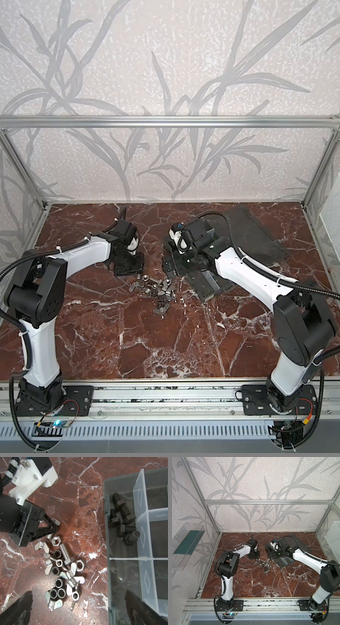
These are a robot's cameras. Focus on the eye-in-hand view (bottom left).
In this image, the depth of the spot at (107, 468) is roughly 25.0cm.
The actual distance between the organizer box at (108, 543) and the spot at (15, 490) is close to 17.8cm.
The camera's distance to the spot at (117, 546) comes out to 21.8cm.
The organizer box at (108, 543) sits 17.6cm from the camera.
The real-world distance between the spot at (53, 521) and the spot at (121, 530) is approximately 16.2cm.
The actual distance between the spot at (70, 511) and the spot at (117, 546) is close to 14.6cm.
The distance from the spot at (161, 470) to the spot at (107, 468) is 12.0cm.
